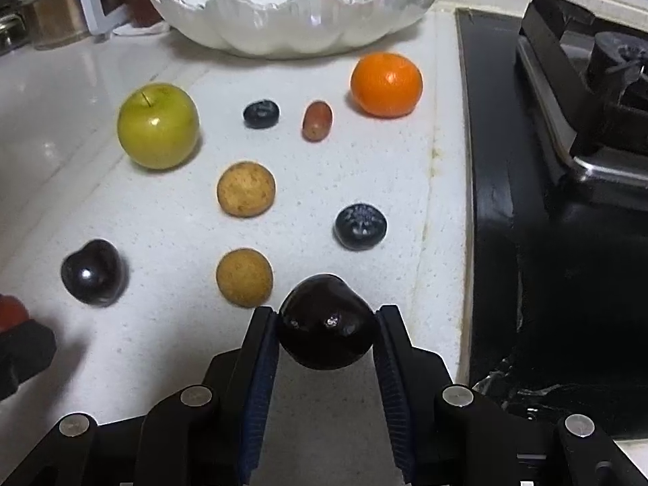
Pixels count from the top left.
Q: Can you tell me whether the green apple or the white scalloped bowl is closer to the camera?
A: The green apple.
Q: open gripper how much for the dark round fruit at [325, 327]? Write numbers in words.
A: Three centimetres.
Q: How far does the dark round fruit at [325, 327] lie from the point of view of this shot? Write numbers in words.
A: Eleven centimetres.
